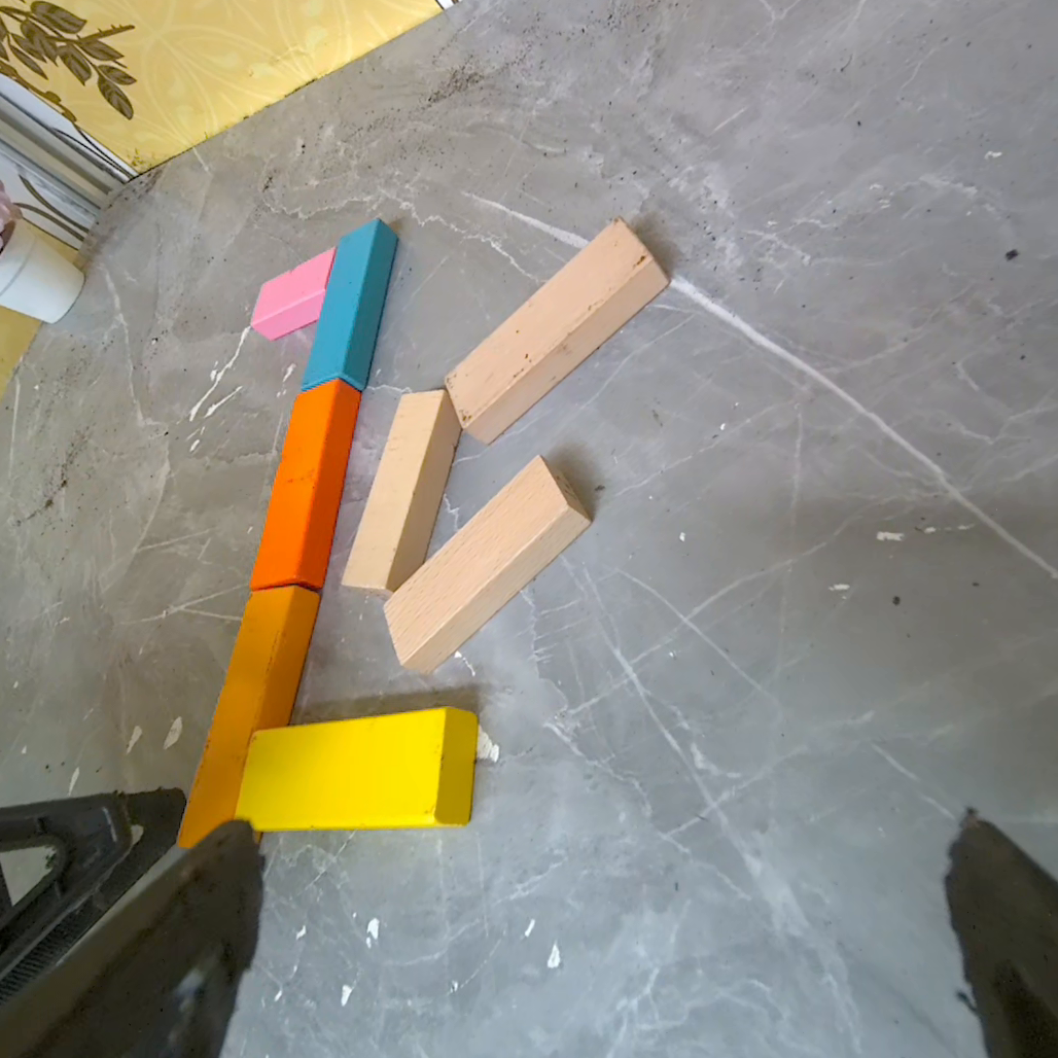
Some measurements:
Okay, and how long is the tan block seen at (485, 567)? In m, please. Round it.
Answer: 0.08 metres
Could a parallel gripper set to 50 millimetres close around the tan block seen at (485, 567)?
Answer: yes
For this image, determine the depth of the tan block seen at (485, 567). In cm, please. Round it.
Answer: 23 centimetres
